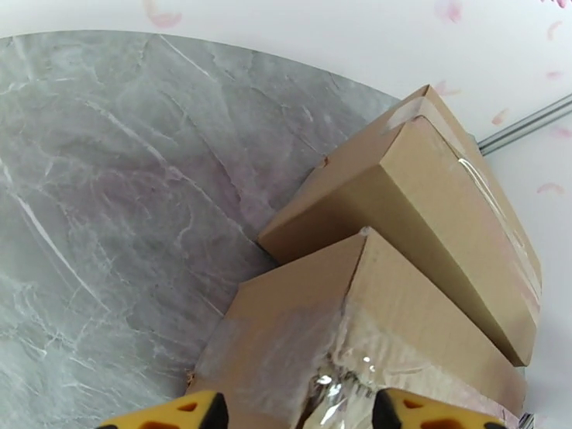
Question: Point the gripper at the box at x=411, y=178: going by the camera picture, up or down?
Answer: Up

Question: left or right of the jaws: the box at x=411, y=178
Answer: Right

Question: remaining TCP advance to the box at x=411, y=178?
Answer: 11.6 centimeters

